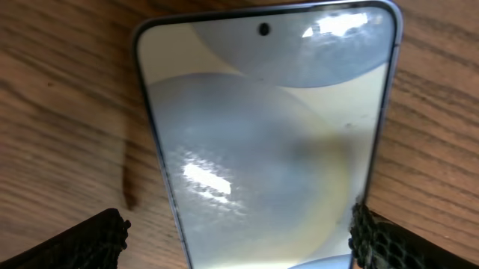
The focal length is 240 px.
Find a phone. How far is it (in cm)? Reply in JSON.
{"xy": [266, 78], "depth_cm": 7.5}
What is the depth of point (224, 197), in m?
0.096
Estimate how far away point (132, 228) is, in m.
0.108
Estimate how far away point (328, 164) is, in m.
0.091
